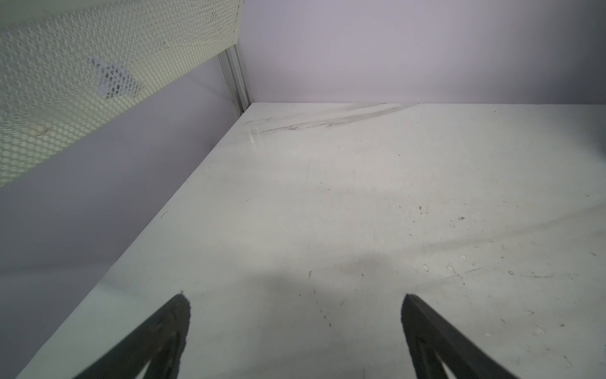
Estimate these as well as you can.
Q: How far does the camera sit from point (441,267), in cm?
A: 17.5 cm.
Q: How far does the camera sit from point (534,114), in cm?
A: 29.7 cm.
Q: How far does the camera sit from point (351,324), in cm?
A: 15.7 cm.
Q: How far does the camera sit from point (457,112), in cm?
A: 32.5 cm.
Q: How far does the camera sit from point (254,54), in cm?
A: 42.2 cm.
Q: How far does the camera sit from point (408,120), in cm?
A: 32.8 cm.
